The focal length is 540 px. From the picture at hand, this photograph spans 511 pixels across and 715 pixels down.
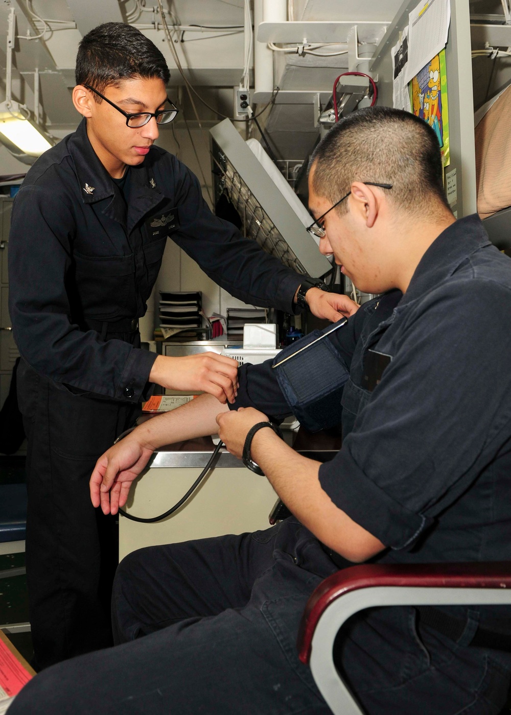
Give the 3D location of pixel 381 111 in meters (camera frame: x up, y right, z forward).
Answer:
(0.48, 0.24, 1.06)

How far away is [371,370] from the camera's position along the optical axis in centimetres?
103

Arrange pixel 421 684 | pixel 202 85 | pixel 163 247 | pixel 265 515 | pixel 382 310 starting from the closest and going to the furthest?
pixel 421 684, pixel 382 310, pixel 265 515, pixel 163 247, pixel 202 85

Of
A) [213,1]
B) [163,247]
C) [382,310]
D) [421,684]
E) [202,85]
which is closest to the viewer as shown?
[421,684]

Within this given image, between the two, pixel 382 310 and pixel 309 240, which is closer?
pixel 382 310

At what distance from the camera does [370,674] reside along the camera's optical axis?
2.57 feet

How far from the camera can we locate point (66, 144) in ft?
5.19

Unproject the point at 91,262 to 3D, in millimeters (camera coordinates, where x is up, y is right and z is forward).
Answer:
(277, -476, 1585)

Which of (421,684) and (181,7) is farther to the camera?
(181,7)

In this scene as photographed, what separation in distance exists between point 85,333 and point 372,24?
1.33m

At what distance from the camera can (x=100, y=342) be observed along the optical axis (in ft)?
4.52

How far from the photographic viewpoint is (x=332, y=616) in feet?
2.32

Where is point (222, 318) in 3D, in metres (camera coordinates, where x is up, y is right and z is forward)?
(0.36, -0.31, 5.04)

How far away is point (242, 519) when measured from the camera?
4.91 ft

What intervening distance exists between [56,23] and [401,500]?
414 cm

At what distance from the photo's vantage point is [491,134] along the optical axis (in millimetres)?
1479

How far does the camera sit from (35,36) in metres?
3.49

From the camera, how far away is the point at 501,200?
138 cm

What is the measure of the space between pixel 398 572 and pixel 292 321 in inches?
94.6

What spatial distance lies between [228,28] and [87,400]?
3396 millimetres

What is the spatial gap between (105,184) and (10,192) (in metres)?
4.19

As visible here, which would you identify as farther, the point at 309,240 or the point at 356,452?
the point at 309,240

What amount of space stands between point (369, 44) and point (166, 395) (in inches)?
54.8
